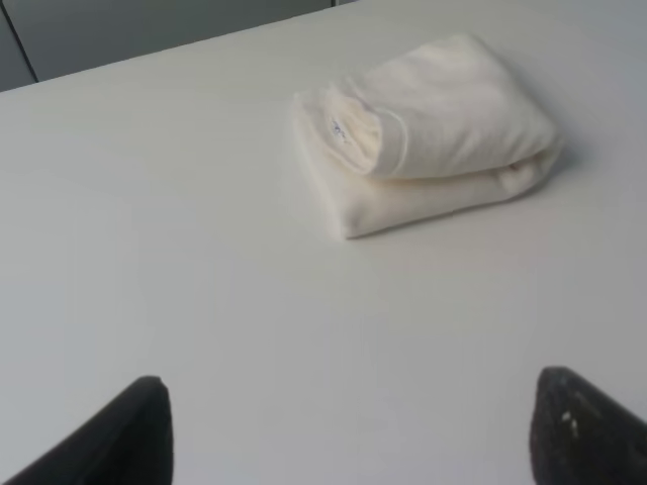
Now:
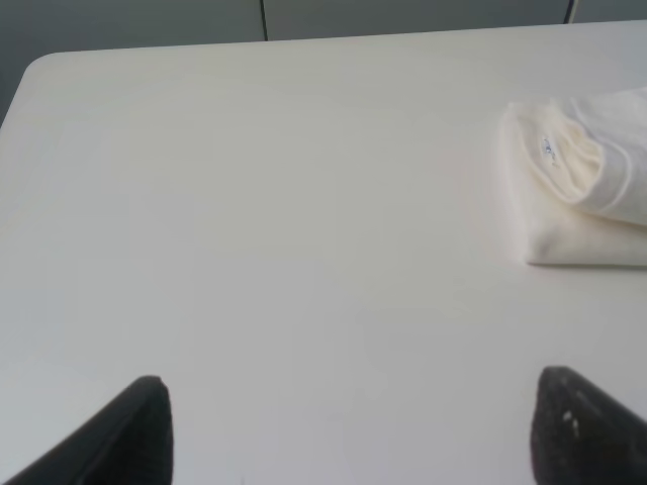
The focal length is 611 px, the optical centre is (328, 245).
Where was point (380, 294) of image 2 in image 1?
[215, 308]
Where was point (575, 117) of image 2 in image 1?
[353, 94]
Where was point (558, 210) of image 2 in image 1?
[358, 183]
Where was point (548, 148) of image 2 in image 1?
[337, 128]
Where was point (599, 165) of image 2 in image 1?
[378, 134]
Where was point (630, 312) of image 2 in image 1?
[442, 258]
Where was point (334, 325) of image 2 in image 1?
[174, 353]
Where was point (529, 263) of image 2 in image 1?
[347, 238]
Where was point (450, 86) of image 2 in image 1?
[236, 89]
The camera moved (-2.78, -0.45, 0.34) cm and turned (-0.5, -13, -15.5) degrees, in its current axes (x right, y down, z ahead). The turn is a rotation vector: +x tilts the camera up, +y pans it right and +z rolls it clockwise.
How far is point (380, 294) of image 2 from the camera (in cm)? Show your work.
Same point in image 1: (215, 308)
Lens distortion: small
Corrected for the turn = (215, 308) rotated by (0.5, 13, 15.5) degrees = (342, 288)
Shift in x = 342 - 380 = -38 px
Pixels from centre = 342 - 328 = 14 px
Depth = (focal length * move right - pixels from centre * move ahead) / shift = (611 * (-2.78) - 14 * 0.34) / (-38) = (-1698.58 - 4.76) / (-38) = -1703.34 / (-38) = 44.8 cm
